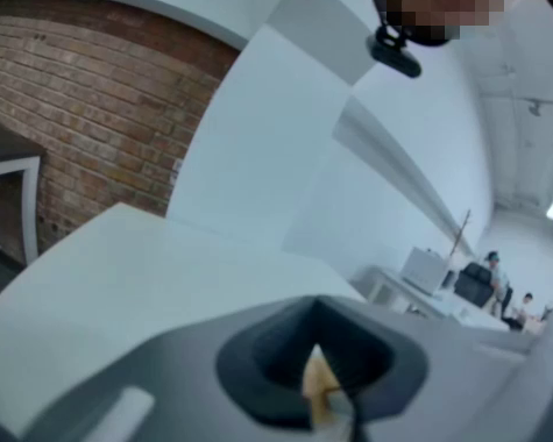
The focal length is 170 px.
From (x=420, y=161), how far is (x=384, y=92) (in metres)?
0.509

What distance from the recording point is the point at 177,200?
0.516 metres

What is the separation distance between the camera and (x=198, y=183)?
1.695ft

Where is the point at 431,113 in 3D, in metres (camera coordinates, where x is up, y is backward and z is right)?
(0.704, -0.735, 0.972)

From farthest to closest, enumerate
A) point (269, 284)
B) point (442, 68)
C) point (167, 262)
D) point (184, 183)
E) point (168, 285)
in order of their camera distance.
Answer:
point (442, 68), point (184, 183), point (269, 284), point (167, 262), point (168, 285)

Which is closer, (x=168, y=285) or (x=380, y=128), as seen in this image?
(x=168, y=285)

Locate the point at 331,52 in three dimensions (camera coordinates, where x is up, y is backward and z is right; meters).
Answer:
(0.576, -0.428, 0.158)

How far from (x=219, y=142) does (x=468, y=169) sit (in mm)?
2308

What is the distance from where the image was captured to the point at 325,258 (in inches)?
39.53

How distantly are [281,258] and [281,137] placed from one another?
41.1 centimetres

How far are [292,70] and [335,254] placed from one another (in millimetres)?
953

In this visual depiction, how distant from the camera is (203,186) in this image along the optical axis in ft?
1.716

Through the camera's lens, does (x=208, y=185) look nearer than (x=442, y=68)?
Yes

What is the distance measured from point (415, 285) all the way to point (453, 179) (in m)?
1.056

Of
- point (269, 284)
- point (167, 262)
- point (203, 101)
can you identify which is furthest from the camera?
point (203, 101)

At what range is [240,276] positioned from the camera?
1.405ft

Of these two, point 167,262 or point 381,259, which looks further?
point 381,259

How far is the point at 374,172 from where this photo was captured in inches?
35.77

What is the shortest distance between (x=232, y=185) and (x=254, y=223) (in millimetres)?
149

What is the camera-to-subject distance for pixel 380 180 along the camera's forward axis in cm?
94.2

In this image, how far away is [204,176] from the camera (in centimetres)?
51.4

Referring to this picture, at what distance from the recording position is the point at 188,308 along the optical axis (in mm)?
273

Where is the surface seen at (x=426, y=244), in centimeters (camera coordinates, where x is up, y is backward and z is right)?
(-28.9, -145.6, 158.9)
